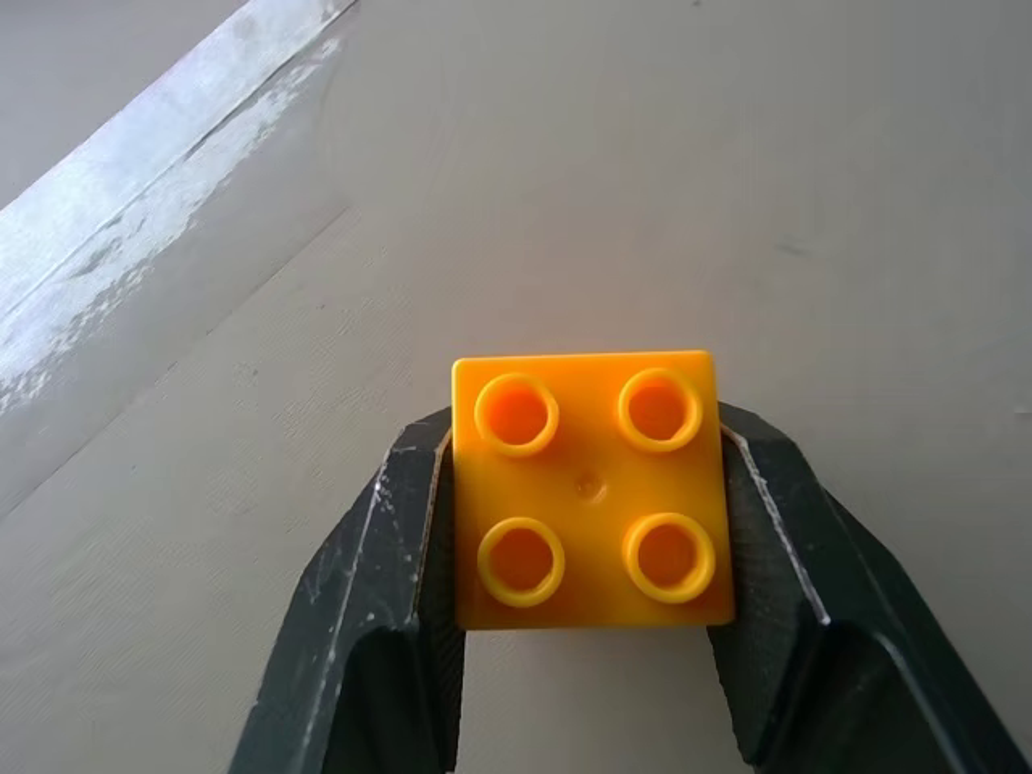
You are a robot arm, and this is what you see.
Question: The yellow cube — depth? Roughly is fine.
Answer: About 78 millimeters

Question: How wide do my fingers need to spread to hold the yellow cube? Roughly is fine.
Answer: About 33 millimeters

